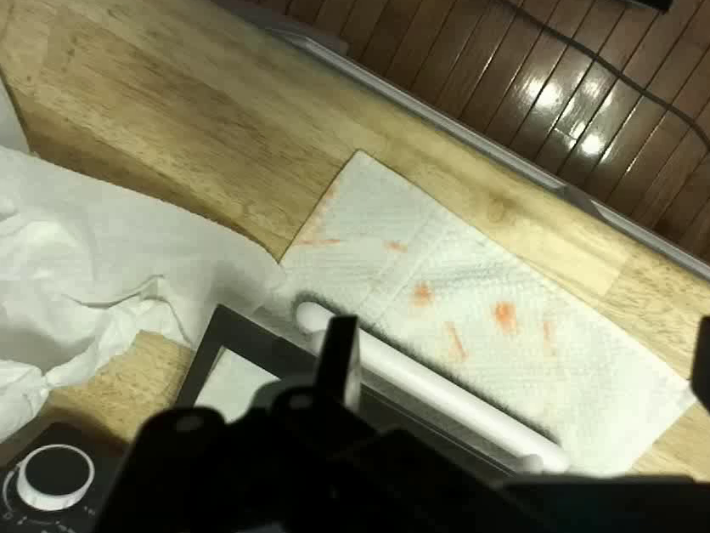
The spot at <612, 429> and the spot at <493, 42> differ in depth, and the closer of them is the spot at <612, 429>.
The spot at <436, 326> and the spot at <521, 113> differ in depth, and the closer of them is the spot at <436, 326>.
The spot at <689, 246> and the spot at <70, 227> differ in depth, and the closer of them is the spot at <70, 227>.
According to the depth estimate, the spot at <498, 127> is 1.27 metres from the camera.
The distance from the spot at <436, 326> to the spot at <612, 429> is 0.14 metres.
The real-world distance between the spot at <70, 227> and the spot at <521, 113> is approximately 1.02 metres.
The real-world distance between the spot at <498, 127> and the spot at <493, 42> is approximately 0.17 metres.
